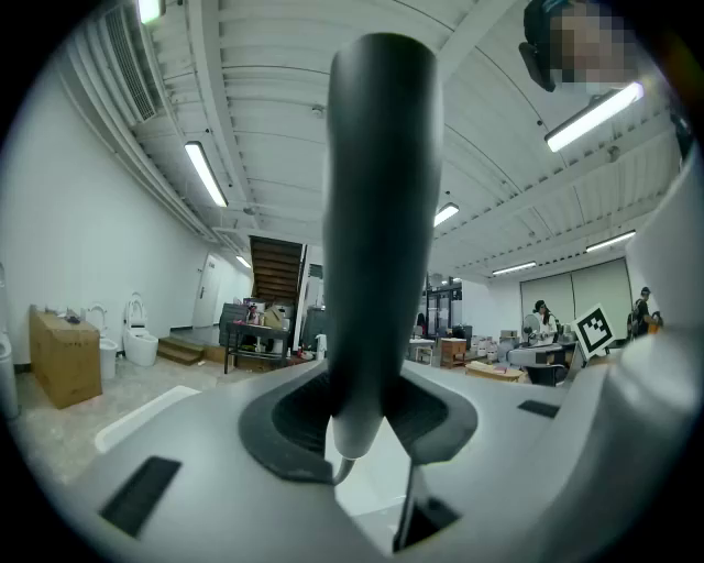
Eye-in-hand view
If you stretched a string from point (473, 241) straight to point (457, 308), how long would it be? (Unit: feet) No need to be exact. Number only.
14

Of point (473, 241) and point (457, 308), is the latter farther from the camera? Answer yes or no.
yes

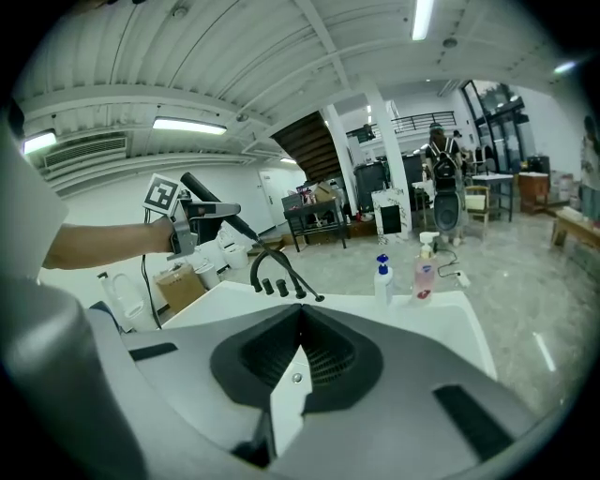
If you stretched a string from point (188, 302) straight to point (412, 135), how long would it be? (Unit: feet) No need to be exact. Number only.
34

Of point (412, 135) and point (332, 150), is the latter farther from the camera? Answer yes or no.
no

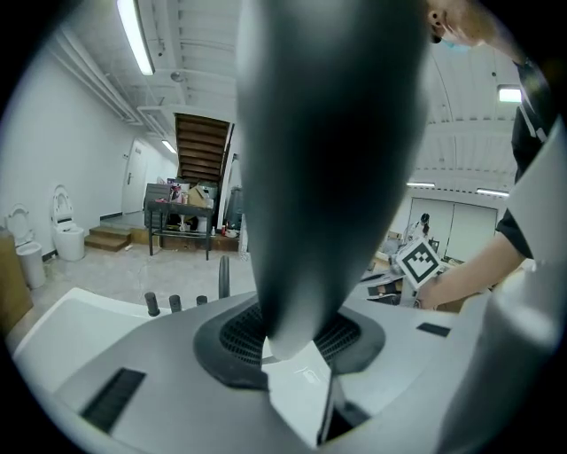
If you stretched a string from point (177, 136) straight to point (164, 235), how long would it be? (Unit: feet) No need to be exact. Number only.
8

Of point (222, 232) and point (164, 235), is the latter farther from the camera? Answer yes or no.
no

